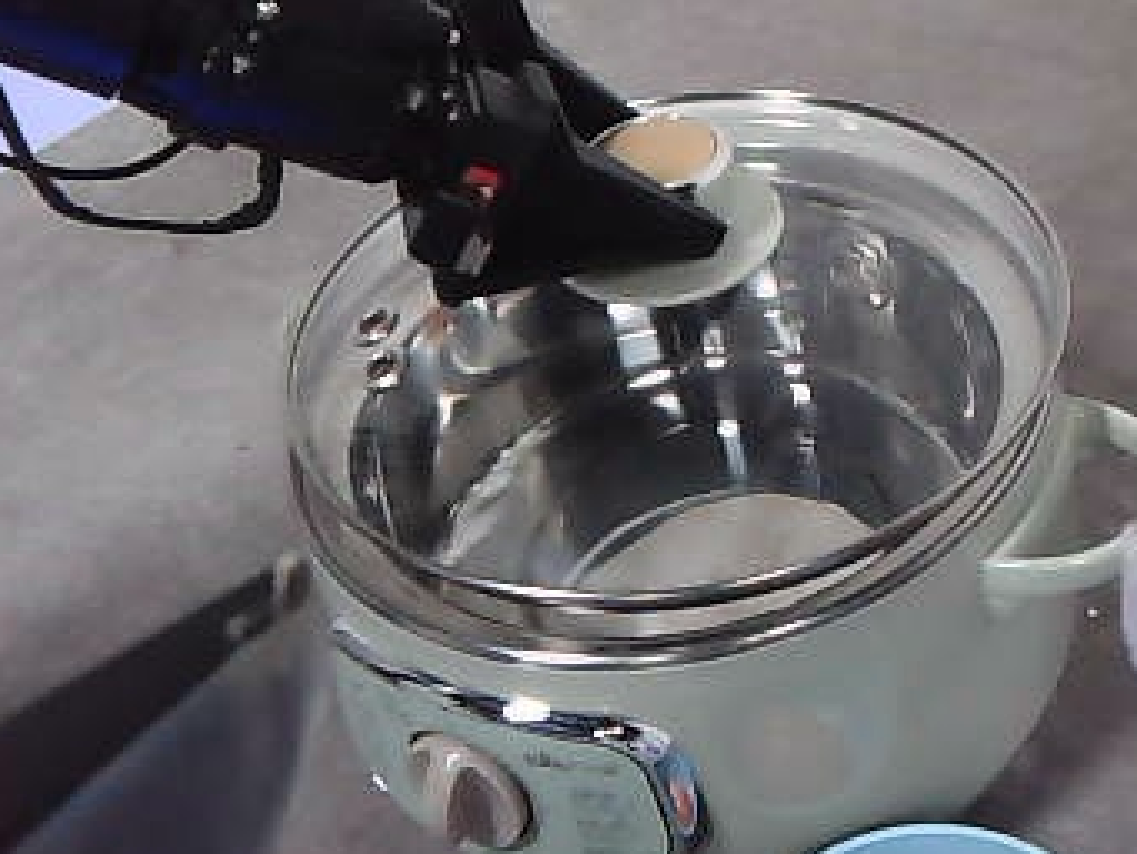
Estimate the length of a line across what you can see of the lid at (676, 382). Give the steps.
Physical size ≈ 23.8 cm
Edges: (313, 537), (1044, 226)
Size in the image = sqrt((1044 - 313)^2 + (537 - 226)^2) = 794 px
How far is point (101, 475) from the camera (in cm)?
66.6
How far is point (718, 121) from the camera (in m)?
0.53
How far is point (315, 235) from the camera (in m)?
0.80
